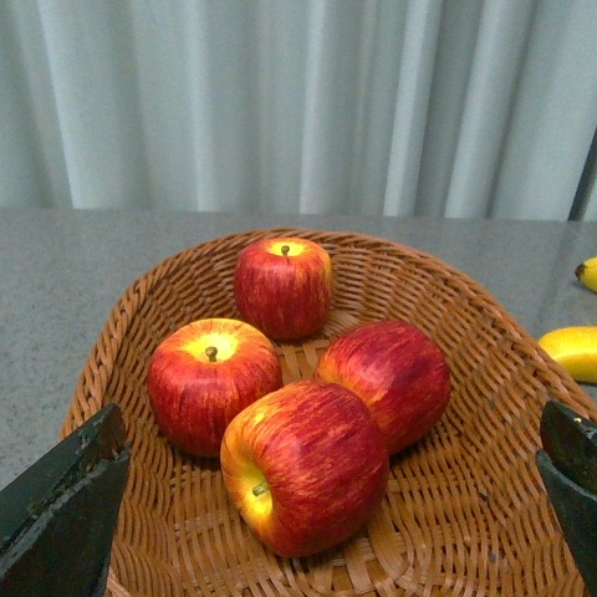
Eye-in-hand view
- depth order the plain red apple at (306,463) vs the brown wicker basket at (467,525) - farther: The brown wicker basket
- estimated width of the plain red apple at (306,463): 70 millimetres
